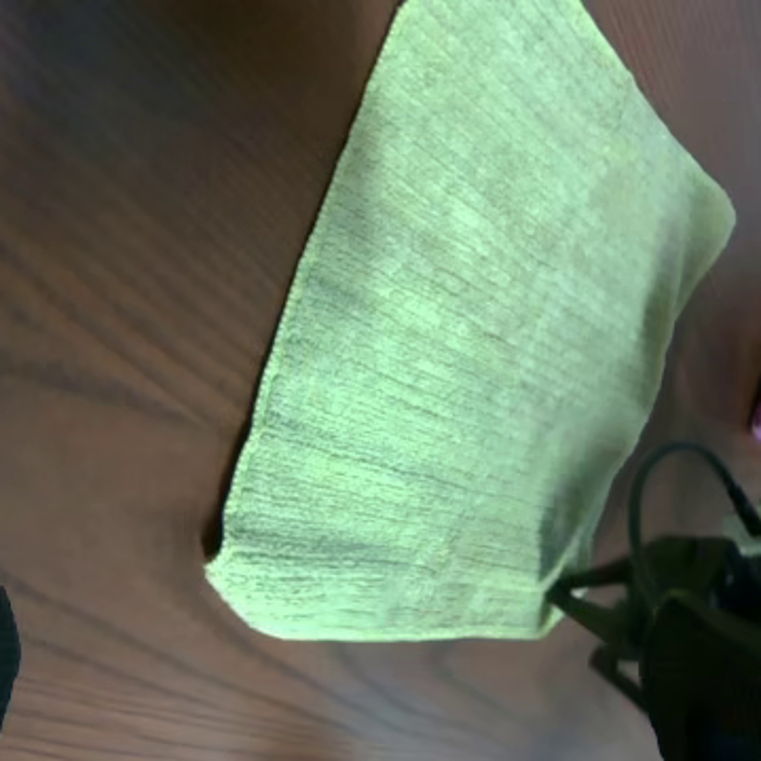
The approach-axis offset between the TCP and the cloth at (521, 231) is 0.25 m.
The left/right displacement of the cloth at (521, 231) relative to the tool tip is 0.09 m right.
